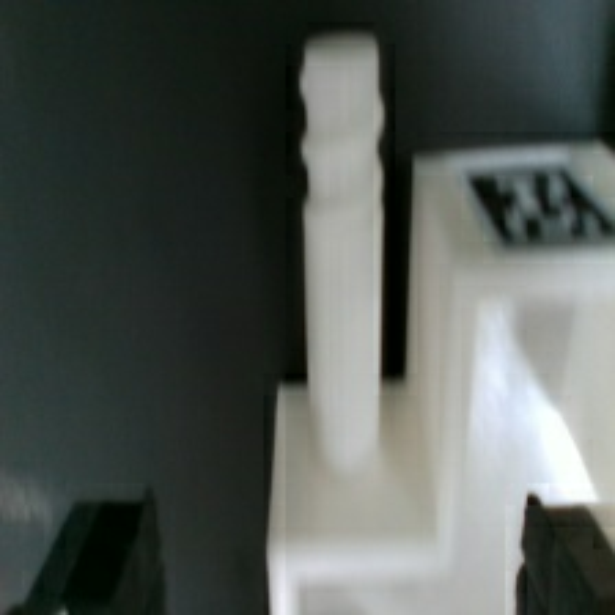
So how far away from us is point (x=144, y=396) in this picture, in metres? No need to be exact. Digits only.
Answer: 0.11
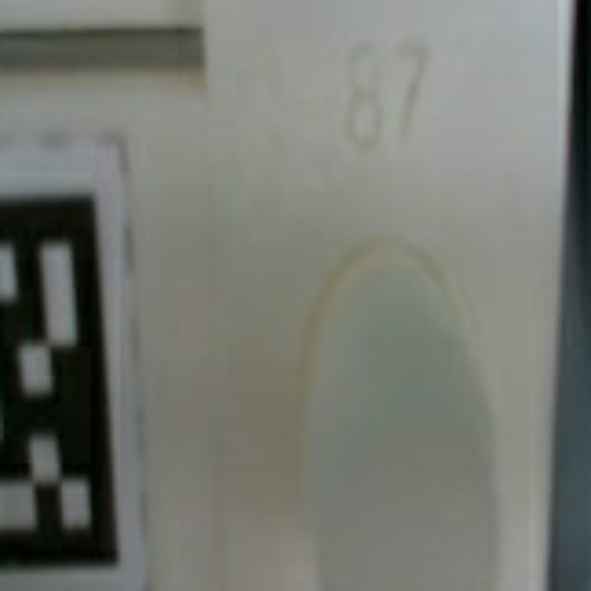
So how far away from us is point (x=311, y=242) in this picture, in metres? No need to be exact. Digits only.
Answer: 0.05
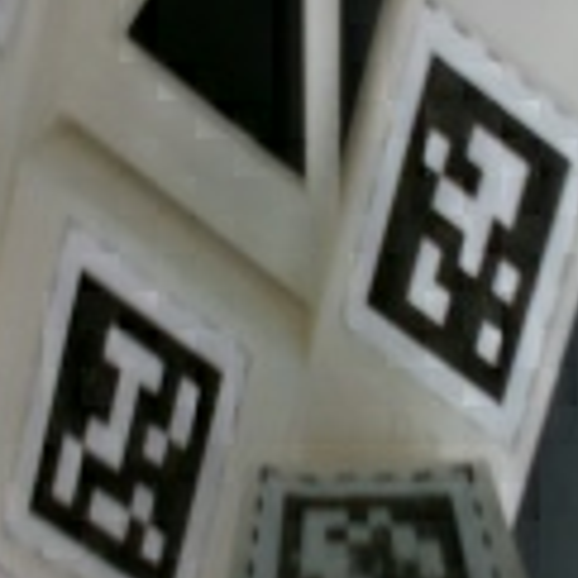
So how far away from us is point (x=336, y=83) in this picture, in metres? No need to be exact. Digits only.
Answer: 0.10
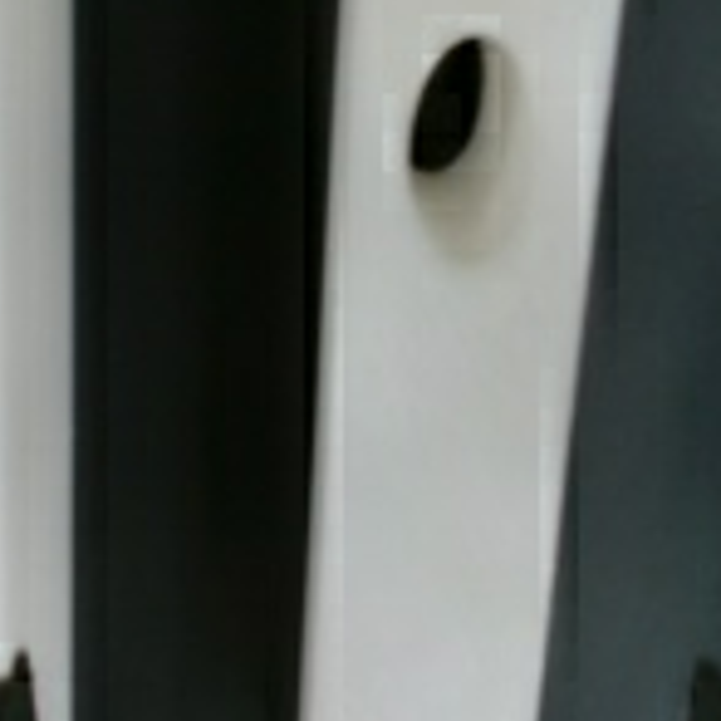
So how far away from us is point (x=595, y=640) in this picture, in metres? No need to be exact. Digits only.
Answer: 0.14
